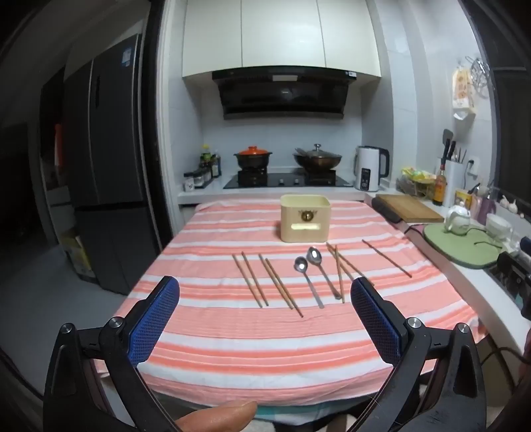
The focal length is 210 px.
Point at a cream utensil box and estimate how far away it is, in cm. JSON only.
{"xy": [305, 215], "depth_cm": 63.2}
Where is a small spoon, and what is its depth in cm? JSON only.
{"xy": [301, 264], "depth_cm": 53.1}
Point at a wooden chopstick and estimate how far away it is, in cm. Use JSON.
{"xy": [233, 254], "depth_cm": 61.7}
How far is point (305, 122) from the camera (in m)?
1.428
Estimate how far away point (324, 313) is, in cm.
38.4
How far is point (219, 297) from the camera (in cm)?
44.6
